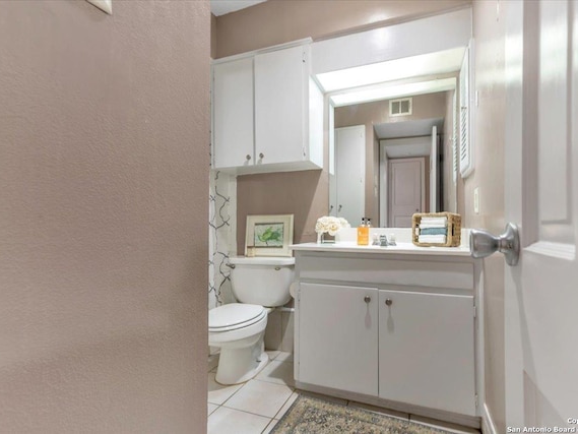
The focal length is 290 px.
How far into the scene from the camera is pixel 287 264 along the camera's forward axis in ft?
6.71

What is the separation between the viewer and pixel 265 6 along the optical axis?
219 cm

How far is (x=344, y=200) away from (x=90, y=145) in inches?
70.4

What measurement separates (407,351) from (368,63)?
173cm

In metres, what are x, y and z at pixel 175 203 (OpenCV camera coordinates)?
(-0.29, -0.03, 0.75)

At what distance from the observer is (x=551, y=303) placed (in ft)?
1.12

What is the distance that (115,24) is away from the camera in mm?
612

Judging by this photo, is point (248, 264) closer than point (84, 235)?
No

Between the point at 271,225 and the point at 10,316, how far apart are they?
6.13 ft

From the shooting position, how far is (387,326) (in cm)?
145

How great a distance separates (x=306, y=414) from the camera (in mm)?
1472

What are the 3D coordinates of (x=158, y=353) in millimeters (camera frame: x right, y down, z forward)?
(-309, 325, 699)

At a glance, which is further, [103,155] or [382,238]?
[382,238]

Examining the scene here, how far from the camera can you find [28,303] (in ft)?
1.53

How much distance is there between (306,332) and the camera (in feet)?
5.36

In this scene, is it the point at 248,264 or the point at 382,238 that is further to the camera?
the point at 248,264

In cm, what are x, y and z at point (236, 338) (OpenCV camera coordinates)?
(-29, 69, 164)

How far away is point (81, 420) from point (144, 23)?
82cm

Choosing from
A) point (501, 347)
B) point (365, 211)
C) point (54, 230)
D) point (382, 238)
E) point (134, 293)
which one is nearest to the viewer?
point (54, 230)

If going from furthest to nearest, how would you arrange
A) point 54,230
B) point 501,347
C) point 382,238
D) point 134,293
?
point 382,238, point 501,347, point 134,293, point 54,230

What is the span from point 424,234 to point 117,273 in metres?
1.52

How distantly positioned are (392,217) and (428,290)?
714mm

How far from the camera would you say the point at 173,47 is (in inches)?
29.6
